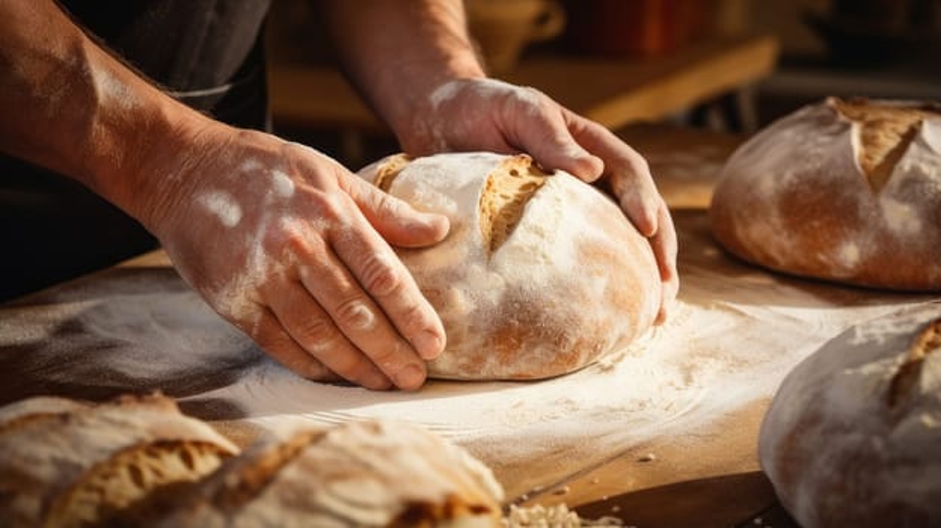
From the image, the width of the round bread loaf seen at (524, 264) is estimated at 17 centimetres.
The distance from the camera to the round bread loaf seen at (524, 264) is 99 centimetres.
